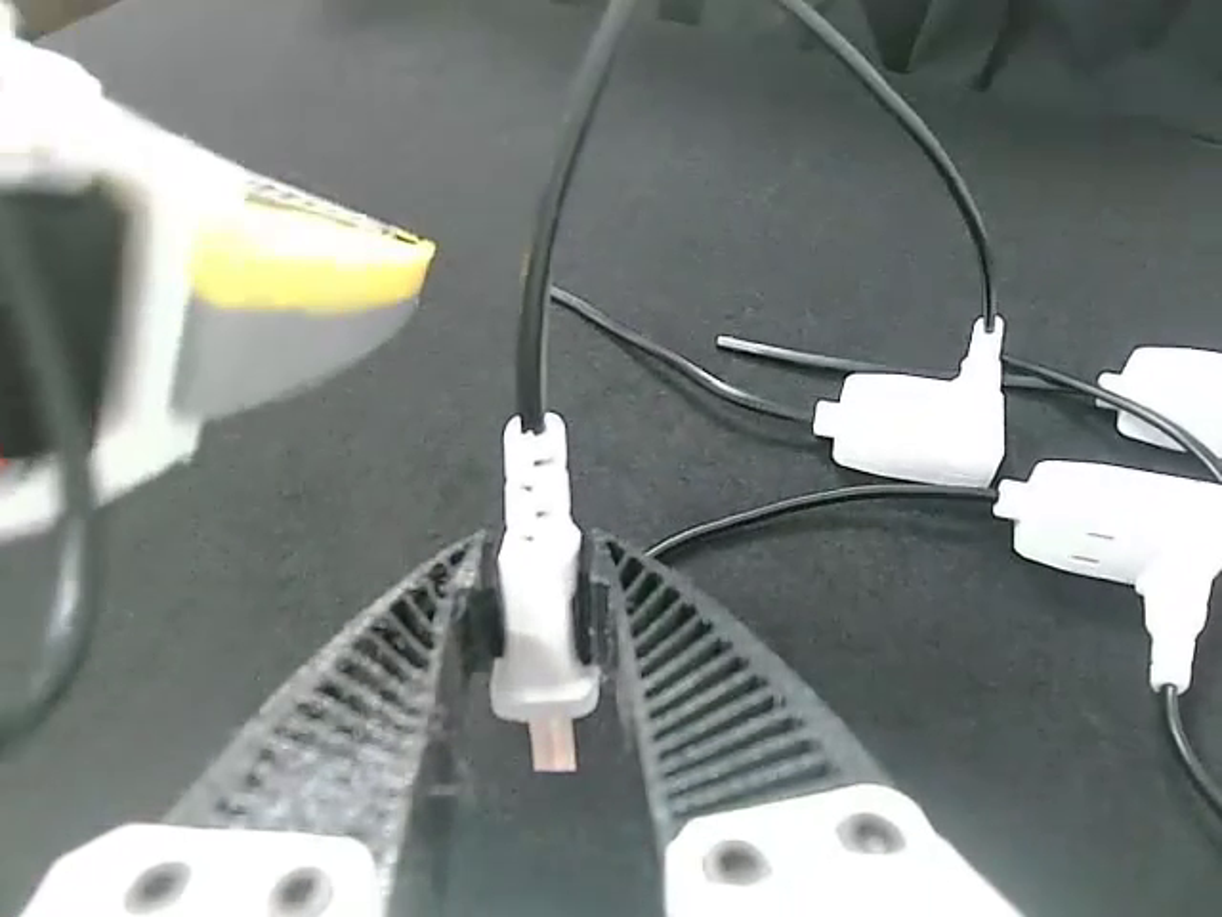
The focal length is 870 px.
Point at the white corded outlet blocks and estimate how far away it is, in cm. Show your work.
Pixel: (917, 426)
Endpoints: (818, 402), (1003, 402)
Apparent size = 1003 - 818 = 185 px
True size: about 5.6 cm
Depth = focal length * true size / apparent size = 870 * 5.6 / 185 = 26.3 cm
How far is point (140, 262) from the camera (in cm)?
11.3
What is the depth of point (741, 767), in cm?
8.5
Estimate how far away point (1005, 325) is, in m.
0.317
